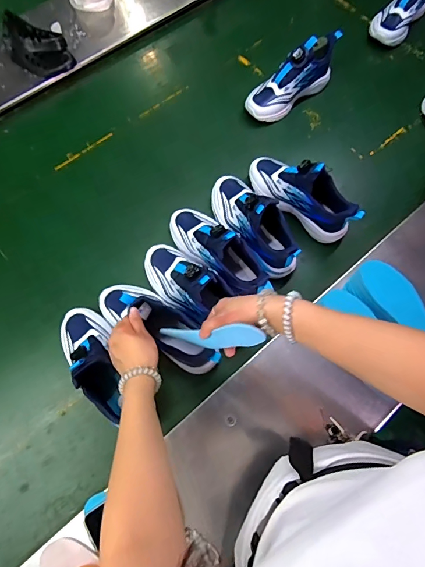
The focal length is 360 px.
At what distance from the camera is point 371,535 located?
0.226m

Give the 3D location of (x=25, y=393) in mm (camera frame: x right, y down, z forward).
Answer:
(-345, 203, 670)

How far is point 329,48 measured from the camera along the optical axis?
2.713ft

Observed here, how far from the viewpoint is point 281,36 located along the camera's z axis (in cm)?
94.2

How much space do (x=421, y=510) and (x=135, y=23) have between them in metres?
1.180

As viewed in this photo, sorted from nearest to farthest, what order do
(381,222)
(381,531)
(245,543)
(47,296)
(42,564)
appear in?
(381,531), (245,543), (42,564), (47,296), (381,222)

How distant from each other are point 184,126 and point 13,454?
2.561 feet

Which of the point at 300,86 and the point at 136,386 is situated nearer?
the point at 136,386

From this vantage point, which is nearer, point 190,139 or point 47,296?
point 47,296

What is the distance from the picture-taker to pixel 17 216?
0.783 m

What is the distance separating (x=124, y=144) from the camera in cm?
85.1

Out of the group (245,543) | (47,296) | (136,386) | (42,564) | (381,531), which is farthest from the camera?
(47,296)

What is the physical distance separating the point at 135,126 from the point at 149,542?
0.822 meters

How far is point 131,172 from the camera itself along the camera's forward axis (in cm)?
84.5

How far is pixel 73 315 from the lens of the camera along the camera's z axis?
26.21 inches

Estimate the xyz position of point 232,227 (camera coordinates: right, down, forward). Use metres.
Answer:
(0.040, -0.114, 0.738)

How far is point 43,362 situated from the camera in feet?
2.249

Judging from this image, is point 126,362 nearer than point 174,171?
Yes

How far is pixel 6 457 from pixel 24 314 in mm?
255

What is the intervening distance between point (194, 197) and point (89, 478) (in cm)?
59.5

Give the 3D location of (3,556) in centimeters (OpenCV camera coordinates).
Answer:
(-34.0, 44.4, 59.1)

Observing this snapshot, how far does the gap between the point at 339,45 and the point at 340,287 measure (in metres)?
0.661

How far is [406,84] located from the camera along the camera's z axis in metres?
0.881
